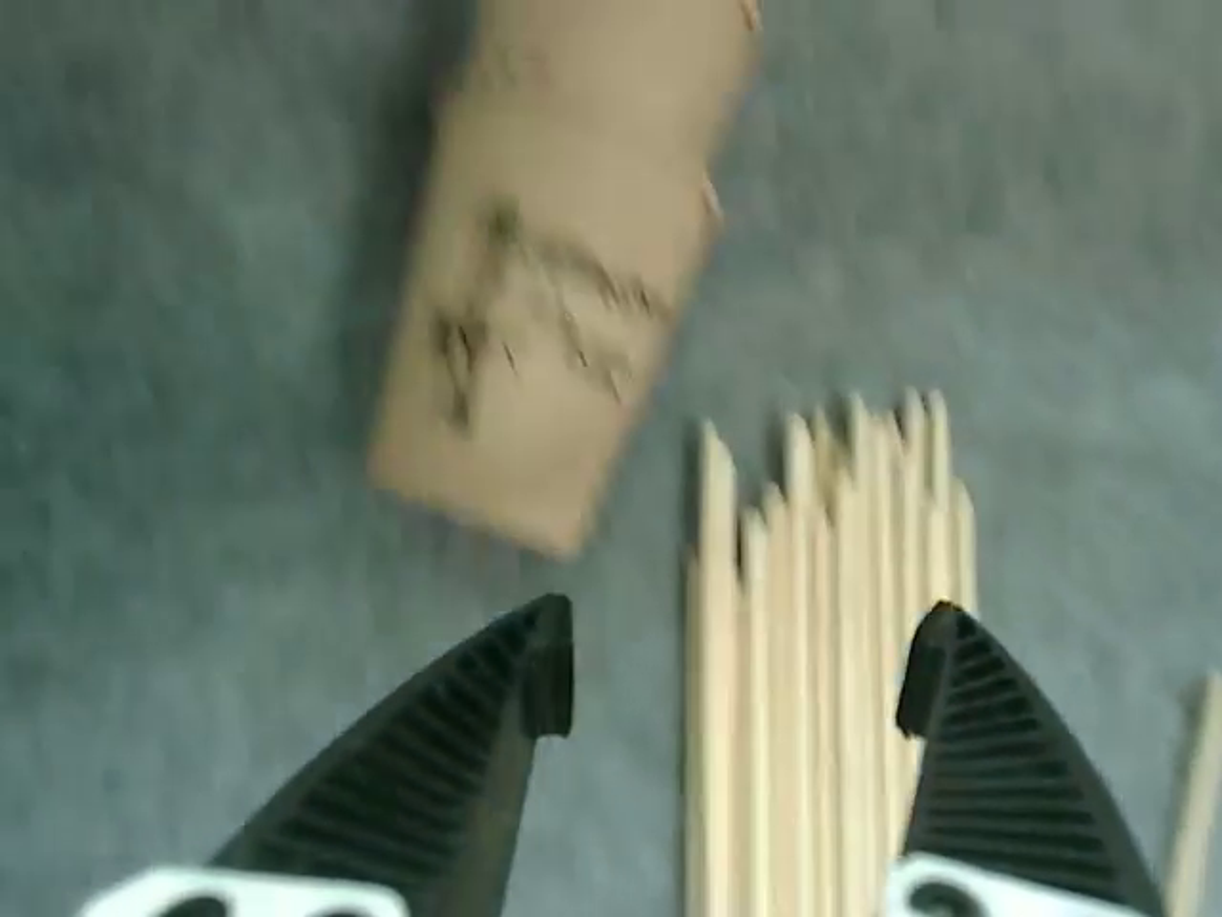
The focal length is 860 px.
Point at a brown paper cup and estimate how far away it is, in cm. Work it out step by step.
Position in the image: (562, 247)
Endpoints: (467, 520), (590, 136)
Span in the image = sqrt((590 - 467)**2 + (520 - 136)**2) = 403 px
Actual span ~ 9.1 cm
Distance = focal length * actual span / span in the image = 860 * 9.1 / 403 = 19.4 cm
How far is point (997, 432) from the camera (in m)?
0.252
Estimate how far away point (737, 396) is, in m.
0.248
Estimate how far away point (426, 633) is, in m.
0.226
